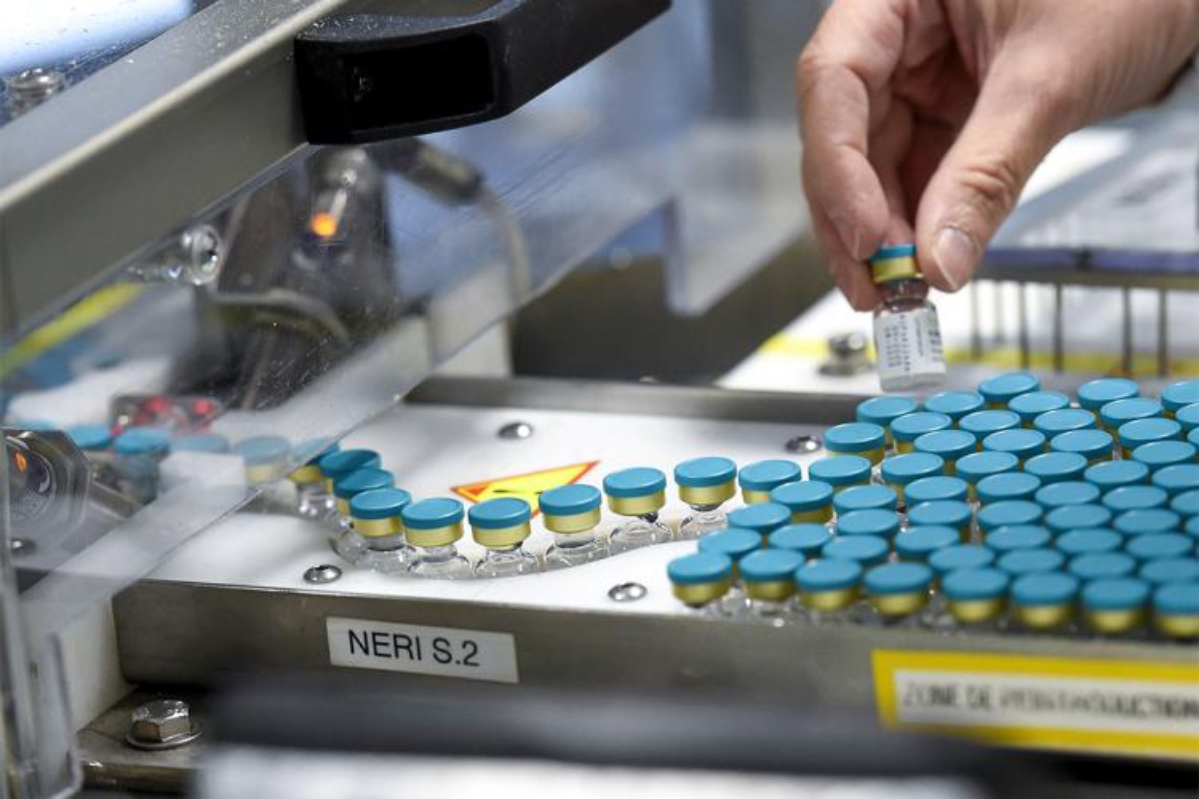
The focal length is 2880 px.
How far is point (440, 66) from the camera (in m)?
0.63
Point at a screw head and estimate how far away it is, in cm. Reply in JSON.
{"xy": [162, 724], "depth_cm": 62.7}
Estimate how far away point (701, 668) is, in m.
0.60
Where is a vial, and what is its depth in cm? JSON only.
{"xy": [905, 323], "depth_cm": 69.9}
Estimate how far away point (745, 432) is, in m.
0.71
